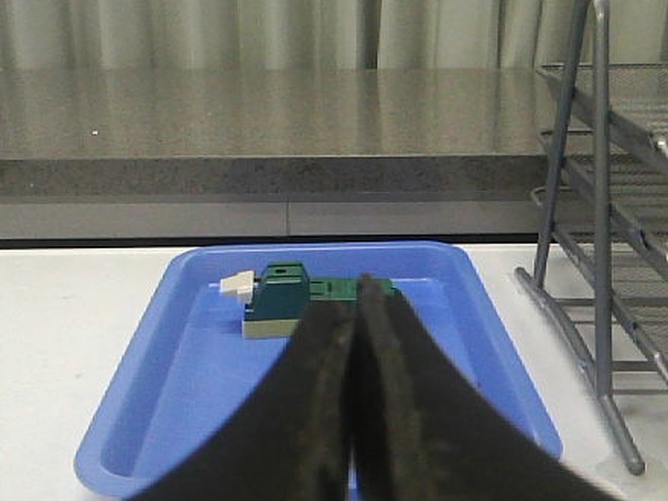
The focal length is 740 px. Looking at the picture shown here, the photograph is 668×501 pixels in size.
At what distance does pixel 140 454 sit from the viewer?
0.461 metres

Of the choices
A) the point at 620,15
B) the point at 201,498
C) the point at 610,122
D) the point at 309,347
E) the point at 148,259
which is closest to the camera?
the point at 201,498

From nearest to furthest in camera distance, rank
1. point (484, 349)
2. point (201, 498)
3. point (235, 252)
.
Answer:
point (201, 498) < point (484, 349) < point (235, 252)

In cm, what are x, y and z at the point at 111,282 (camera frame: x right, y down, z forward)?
(-20.2, 2.8, 69.5)

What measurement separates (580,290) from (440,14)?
80.3 centimetres

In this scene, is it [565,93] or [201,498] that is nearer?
[201,498]

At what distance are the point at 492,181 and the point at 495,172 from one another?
1.1cm

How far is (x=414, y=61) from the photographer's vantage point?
1.371 meters

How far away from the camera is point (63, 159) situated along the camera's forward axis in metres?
0.743

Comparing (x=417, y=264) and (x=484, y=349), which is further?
(x=417, y=264)

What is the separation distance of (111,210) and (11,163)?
0.105 m

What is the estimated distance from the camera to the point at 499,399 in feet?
1.583

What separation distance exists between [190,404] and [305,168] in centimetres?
30.2

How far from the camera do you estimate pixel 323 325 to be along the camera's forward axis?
0.111 m

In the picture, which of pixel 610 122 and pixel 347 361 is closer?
pixel 347 361

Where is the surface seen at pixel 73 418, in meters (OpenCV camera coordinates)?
(-0.168, 0.107, 0.505)

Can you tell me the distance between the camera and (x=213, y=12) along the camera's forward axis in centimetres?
132.0

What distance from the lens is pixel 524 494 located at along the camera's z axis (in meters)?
0.071

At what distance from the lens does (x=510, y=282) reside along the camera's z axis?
683 millimetres

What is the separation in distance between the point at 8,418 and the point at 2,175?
322 mm

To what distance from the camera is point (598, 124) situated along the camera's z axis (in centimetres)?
45.3

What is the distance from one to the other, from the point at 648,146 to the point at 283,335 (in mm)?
304

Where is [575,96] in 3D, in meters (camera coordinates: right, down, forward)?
(0.176, -0.111, 0.531)
